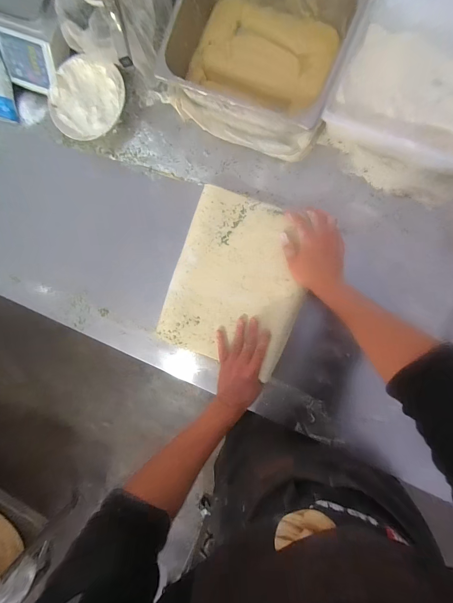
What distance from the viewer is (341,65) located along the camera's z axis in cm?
46.5

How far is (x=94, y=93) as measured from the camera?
59.5cm

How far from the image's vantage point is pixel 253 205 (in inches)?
22.59

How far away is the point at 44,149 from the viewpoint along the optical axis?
74.1 cm

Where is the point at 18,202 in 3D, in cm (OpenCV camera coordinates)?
(-54.1, -26.1, 74.3)

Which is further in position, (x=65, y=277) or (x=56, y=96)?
(x=65, y=277)

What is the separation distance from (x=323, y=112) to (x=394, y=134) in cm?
14.9

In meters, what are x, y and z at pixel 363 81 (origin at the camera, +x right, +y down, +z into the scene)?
(0.276, -0.441, 0.533)

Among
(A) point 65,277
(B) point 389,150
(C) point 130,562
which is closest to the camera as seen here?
(C) point 130,562

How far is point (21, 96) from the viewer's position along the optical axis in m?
0.673

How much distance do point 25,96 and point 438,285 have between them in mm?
1018

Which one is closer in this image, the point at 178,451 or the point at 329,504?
the point at 329,504

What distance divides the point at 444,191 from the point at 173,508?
0.717 metres

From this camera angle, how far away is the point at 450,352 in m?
0.326

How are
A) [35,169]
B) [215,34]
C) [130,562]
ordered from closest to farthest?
[130,562], [215,34], [35,169]

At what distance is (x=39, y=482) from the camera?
5.727 ft

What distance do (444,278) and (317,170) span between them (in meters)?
0.329

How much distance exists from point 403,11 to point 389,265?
44.7 centimetres

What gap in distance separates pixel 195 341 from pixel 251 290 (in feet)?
0.534

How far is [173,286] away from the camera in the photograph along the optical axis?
0.593 meters

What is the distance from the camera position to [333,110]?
51.1cm

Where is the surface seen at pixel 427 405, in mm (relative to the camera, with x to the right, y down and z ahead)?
(254, 131, 345)

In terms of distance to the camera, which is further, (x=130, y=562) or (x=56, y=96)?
(x=56, y=96)
